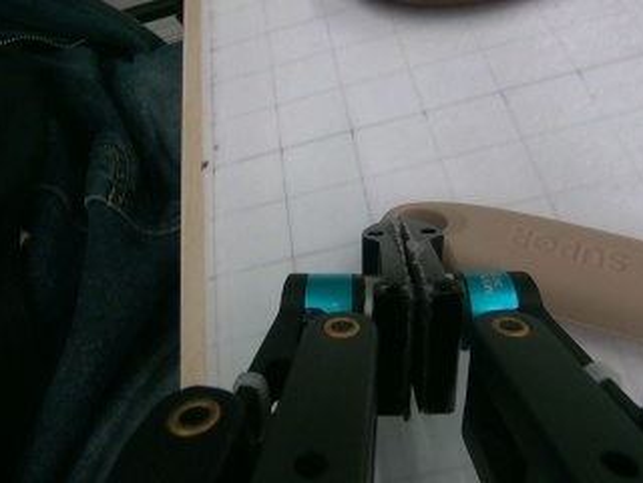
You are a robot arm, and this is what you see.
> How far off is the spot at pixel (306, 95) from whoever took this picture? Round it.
approx. 15 centimetres
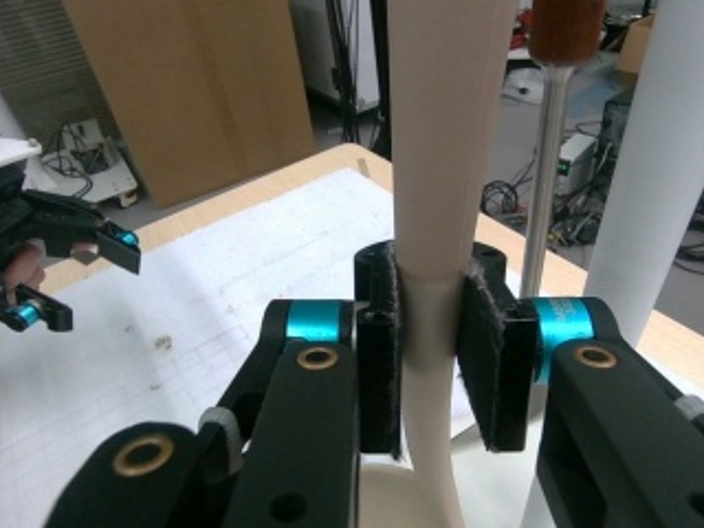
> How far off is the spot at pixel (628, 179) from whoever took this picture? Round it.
approx. 11 centimetres
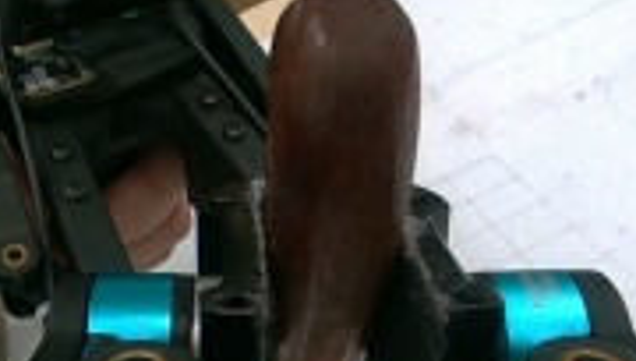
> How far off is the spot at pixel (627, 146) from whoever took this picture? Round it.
approx. 34 centimetres
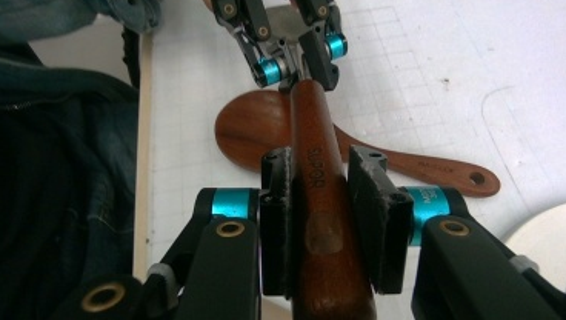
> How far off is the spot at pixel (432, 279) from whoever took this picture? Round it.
approx. 7 centimetres
